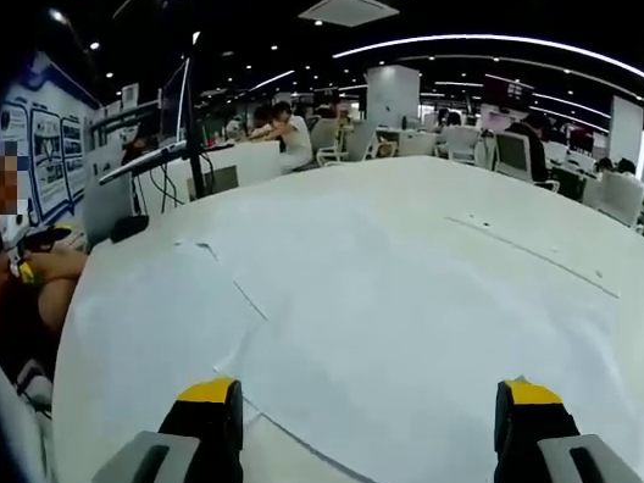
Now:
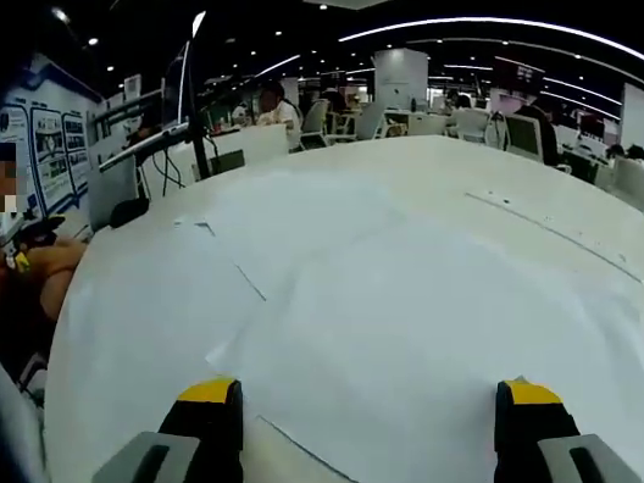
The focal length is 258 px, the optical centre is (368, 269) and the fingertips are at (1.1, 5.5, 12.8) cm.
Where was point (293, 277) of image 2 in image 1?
[289, 298]
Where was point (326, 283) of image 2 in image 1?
[318, 304]
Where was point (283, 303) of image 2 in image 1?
[281, 321]
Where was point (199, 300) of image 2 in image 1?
[203, 318]
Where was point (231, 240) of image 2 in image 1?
[230, 261]
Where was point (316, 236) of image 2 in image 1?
[310, 260]
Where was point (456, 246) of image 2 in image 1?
[437, 271]
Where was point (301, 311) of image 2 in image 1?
[297, 329]
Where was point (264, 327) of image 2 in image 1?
[263, 343]
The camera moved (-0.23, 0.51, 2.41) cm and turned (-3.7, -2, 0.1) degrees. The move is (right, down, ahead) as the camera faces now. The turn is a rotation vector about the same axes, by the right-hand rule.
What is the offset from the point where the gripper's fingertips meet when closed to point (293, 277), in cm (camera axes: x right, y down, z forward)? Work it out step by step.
Same point in image 1: (289, 298)
Lens distortion: small
Corrected for the turn = (289, 298) rotated by (3.7, 2, -0.1) degrees = (299, 281)
Parallax in x = 299 − 293 = 6 px, too small to triangulate
Depth by eye ≈ 18.9 cm
Right of the camera ≈ -5.7 cm
Down from the camera ≈ 0.6 cm
Offset = (right, down, depth) − fingertips = (-5.7, 0.6, 18.9) − (1.1, 5.5, 12.8) = (-6.8, -4.9, 6.1) cm
Between the fingers? no
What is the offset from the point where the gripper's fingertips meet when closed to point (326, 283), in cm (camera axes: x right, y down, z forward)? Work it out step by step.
Same point in image 1: (318, 304)
Lens distortion: small
Corrected for the turn = (318, 304) rotated by (3.7, 2, -0.1) degrees = (328, 287)
Parallax in y = 287 − 283 = 4 px, too small to triangulate
Depth by eye ≈ 18.3 cm
Right of the camera = (x − centre x) × depth ÷ focal length = (326 − 368) × 18.3 ÷ 258 = -3.0 cm
Down from the camera = (y − centre y) × depth ÷ focal length = (283 − 269) × 18.3 ÷ 258 = 1.0 cm
Offset = (right, down, depth) − fingertips = (-3.0, 1.0, 18.3) − (1.1, 5.5, 12.8) = (-4.1, -4.5, 5.5) cm
Between the fingers? no
